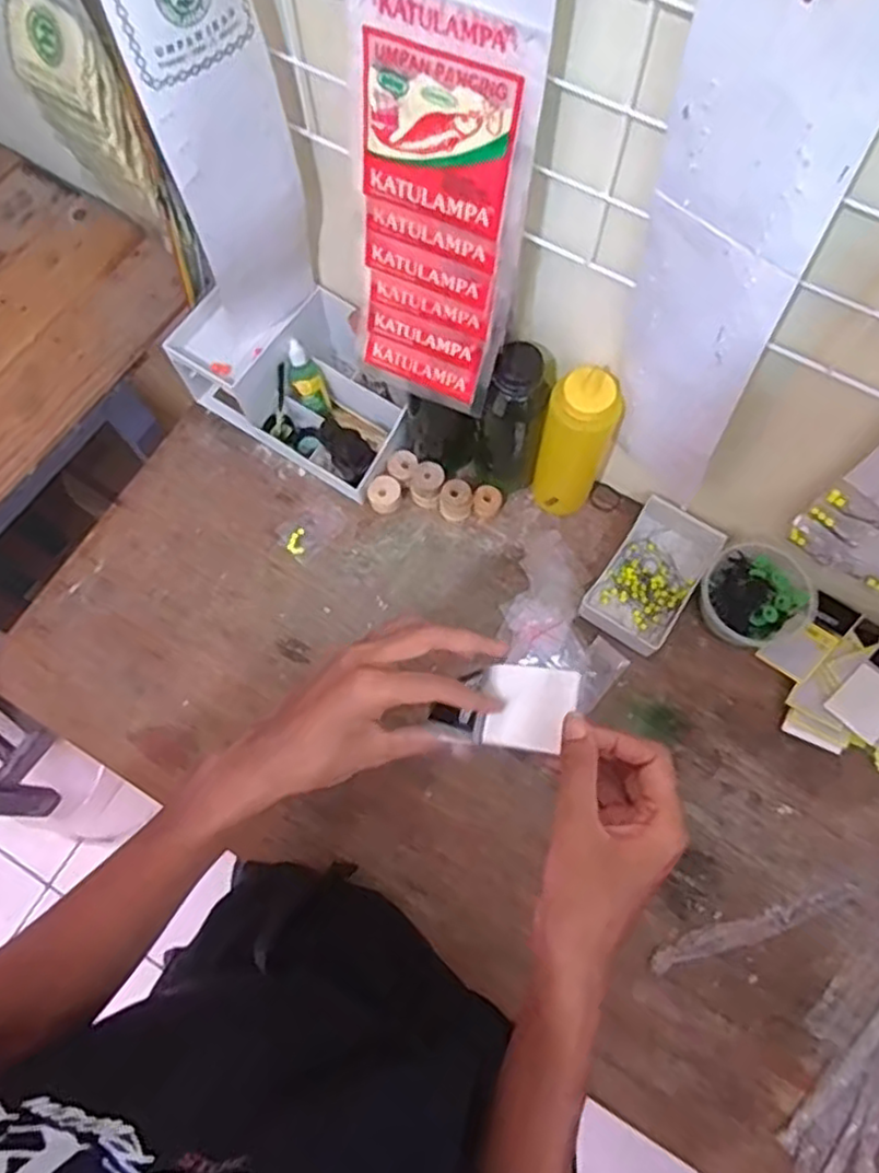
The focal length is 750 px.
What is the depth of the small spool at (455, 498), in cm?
75.2
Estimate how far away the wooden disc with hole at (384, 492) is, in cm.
76.4
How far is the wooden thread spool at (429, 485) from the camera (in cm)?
75.8
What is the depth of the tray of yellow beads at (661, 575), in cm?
72.2
